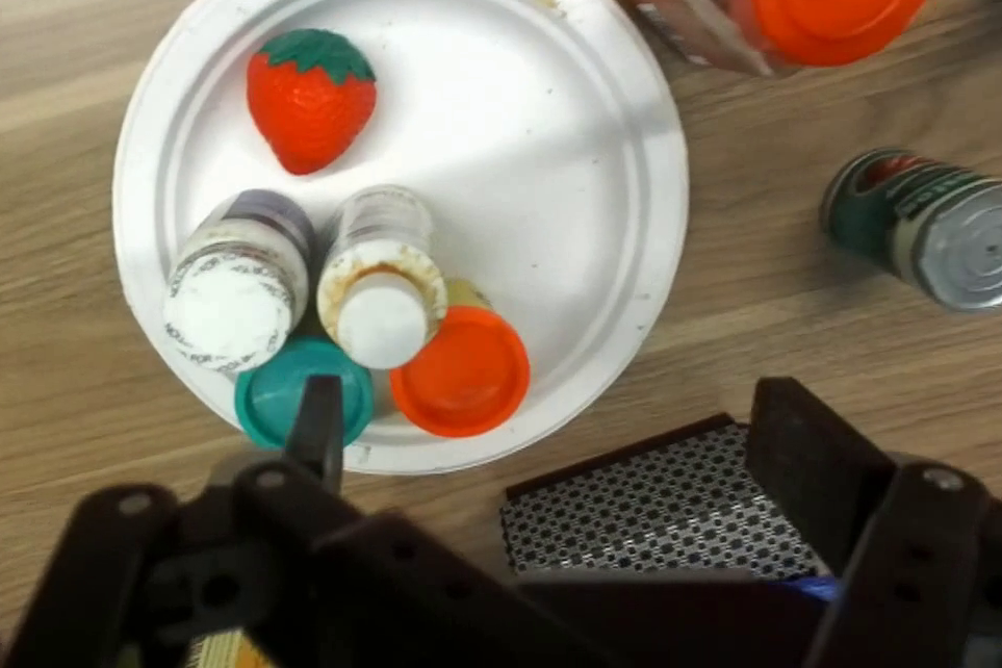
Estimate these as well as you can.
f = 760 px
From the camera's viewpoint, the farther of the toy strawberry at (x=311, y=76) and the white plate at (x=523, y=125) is the white plate.
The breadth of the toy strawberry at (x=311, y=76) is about 4 cm.
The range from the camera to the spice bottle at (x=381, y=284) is 22 cm.
